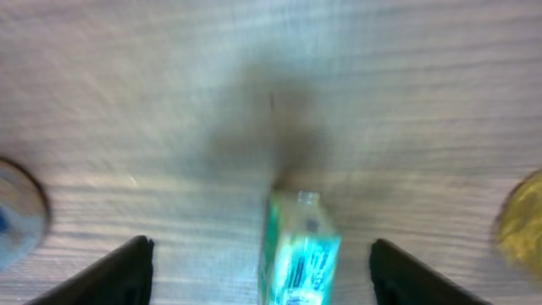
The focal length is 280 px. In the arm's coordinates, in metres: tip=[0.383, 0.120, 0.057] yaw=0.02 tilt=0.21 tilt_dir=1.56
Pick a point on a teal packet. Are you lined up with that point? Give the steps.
Teal packet: at (301, 241)
Spot straight below the gripper: (268, 188)
Offset right in the image ≈ 0.014 m
Offset up in the image ≈ -0.003 m
Image right, in the arm's axes = (cos(yaw), sin(yaw)) = (cos(0.02), sin(0.02)) = (1.000, 0.020)
Image up, in the arm's axes = (-sin(yaw), cos(yaw)) = (-0.020, 1.000)
Move = offset right * image right + offset up * image up = 0.014 * (1.000, 0.020) + (-0.003) * (-0.020, 1.000) = (0.014, -0.003) m
Target = tip + move = (0.383, 0.120) + (0.014, -0.003) = (0.397, 0.117) m
Distance to move = sqrt(0.014^2 + (-0.003)^2) = 0.014 m
Lined up (within 0.02 m)? 0.014 < 0.02, so yes
